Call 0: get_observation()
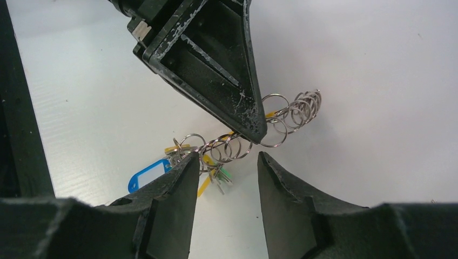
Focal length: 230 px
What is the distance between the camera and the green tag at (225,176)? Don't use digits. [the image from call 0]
twenty-four centimetres

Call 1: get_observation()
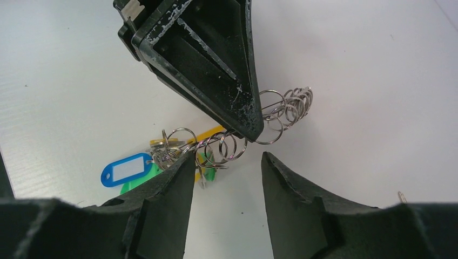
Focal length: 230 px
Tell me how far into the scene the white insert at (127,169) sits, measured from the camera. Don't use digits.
twenty-one centimetres

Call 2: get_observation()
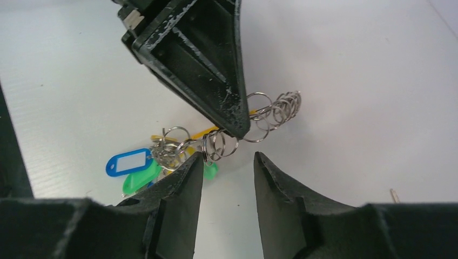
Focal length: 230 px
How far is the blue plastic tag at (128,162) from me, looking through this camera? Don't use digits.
twenty-three centimetres

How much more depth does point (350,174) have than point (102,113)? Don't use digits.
five centimetres

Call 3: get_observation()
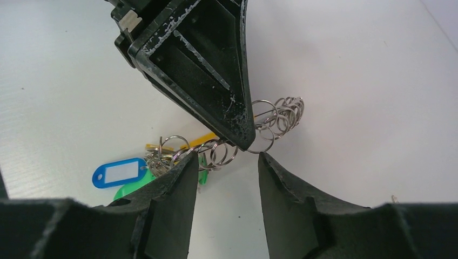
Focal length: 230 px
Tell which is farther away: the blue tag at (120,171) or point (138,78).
point (138,78)

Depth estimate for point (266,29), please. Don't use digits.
thirty-two centimetres

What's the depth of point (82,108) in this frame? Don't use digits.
twenty-two centimetres

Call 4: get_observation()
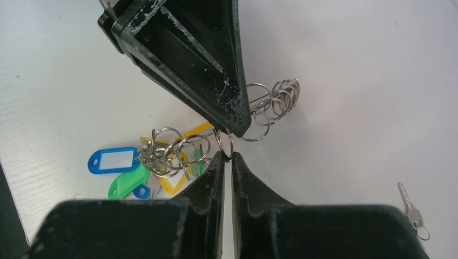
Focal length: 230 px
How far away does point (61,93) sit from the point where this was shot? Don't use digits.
twenty-one centimetres

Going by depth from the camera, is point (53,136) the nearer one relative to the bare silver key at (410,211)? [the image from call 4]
yes

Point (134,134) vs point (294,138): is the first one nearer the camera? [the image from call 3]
yes

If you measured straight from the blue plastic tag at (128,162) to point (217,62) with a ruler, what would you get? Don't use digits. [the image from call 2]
fourteen centimetres

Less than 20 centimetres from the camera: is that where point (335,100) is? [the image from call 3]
no

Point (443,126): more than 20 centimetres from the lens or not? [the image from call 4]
yes

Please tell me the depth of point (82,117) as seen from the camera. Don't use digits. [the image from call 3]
twenty-two centimetres

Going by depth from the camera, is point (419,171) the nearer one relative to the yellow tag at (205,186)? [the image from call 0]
no

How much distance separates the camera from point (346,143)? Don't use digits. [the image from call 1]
twenty-eight centimetres

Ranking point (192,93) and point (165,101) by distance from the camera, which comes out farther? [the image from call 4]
point (165,101)

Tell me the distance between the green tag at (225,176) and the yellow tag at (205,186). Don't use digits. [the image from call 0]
two centimetres

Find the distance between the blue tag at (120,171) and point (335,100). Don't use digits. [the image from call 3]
twenty-seven centimetres

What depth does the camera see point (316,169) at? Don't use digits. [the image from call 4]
twenty-six centimetres

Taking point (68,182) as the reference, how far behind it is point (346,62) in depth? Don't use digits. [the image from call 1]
fourteen centimetres

